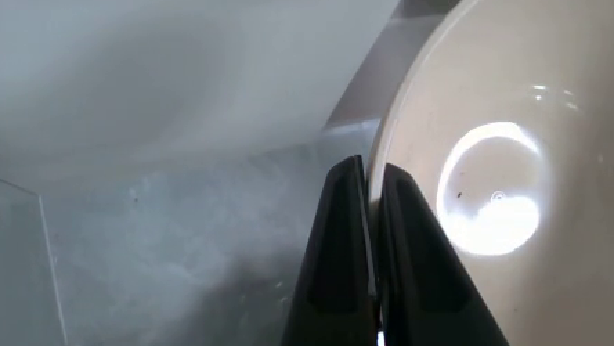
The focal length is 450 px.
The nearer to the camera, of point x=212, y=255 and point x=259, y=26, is point x=259, y=26.
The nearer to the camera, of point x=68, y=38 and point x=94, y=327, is point x=68, y=38.
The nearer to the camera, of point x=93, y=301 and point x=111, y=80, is point x=111, y=80.
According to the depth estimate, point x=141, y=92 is 400 mm from the camera.
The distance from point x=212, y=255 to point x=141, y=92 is 414 mm.
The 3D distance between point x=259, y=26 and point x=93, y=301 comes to 560 mm.
